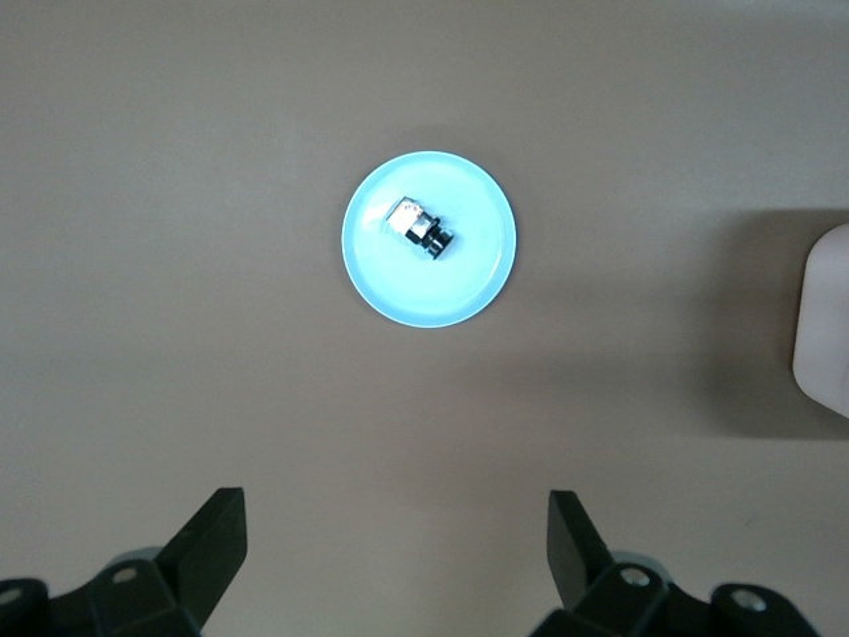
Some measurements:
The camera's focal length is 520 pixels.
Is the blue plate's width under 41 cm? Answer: Yep.
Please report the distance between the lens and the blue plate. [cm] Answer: Roughly 57.0 cm.
